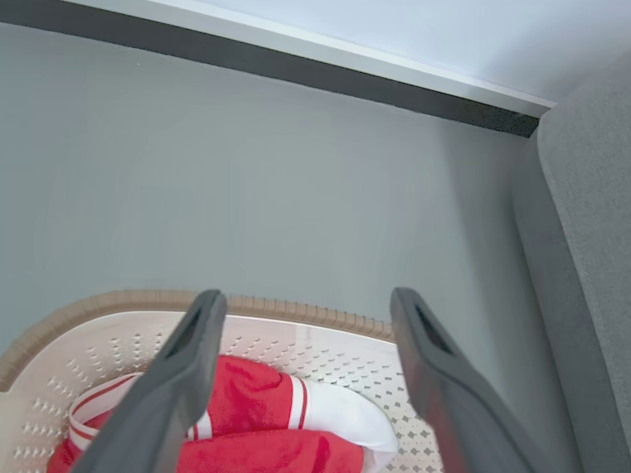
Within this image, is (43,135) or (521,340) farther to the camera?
(521,340)

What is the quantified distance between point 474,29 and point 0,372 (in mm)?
562

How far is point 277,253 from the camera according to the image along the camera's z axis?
1.379 ft

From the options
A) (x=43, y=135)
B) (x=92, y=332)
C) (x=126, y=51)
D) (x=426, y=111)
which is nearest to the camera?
(x=92, y=332)

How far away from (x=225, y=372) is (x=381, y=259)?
0.237 m

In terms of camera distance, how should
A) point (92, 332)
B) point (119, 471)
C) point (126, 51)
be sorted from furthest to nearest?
point (126, 51)
point (92, 332)
point (119, 471)

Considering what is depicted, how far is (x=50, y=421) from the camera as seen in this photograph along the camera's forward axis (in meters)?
0.227

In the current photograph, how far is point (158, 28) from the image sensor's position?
0.443 meters

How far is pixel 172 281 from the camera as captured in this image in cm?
36.6

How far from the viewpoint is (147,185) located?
39.8 cm

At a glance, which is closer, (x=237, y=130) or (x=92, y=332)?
(x=92, y=332)

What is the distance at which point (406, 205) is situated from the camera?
1.705 feet

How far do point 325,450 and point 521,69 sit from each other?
549 millimetres

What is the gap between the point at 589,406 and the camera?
1.293 feet

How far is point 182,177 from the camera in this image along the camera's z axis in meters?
0.416

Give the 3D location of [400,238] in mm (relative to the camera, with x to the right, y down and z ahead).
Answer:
(102, 3, 492)

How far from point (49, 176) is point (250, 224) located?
19.1 centimetres

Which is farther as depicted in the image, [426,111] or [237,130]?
[426,111]

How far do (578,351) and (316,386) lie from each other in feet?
0.918

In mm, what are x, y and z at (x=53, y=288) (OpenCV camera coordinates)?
(-219, 43, 325)

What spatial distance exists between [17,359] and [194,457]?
0.141 m

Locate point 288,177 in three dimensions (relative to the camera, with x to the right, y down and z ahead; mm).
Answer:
(-31, -66, 468)

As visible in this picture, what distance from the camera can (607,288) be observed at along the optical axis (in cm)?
38.3
